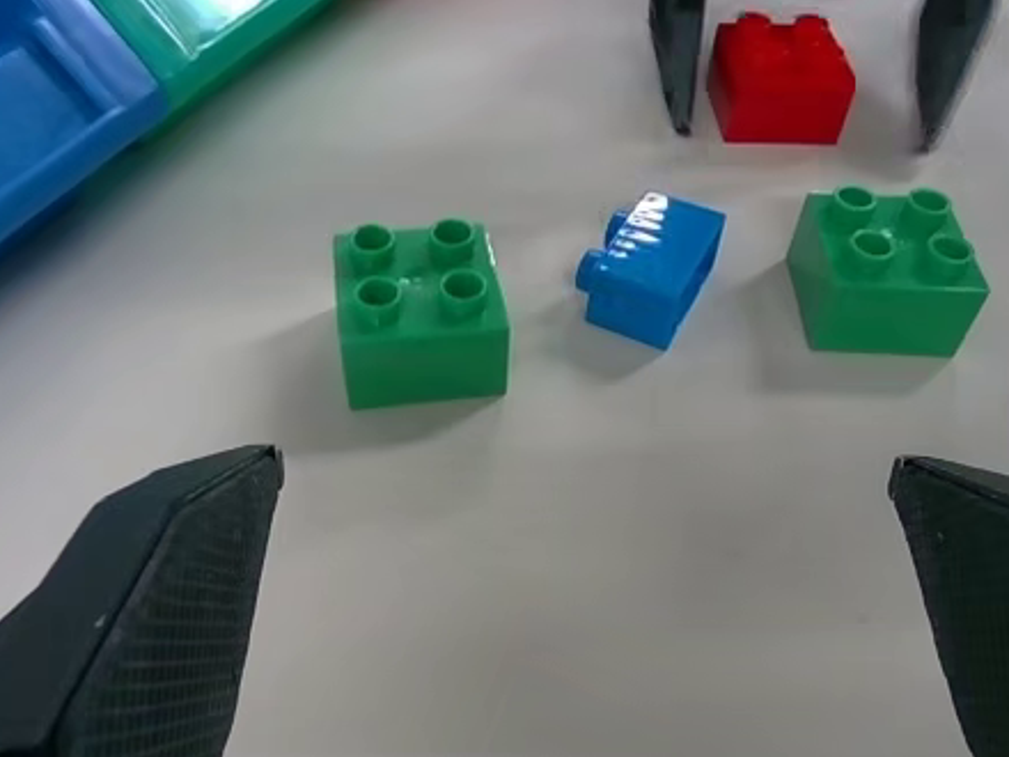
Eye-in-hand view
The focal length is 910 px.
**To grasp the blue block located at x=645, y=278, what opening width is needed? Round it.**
2cm.

